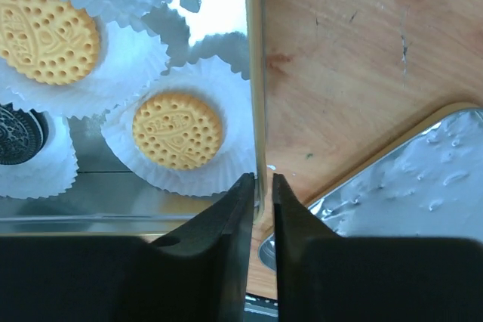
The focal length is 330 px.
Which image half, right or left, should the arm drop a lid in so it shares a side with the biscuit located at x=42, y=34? Left.
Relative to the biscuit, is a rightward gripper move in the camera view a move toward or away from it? Away from.
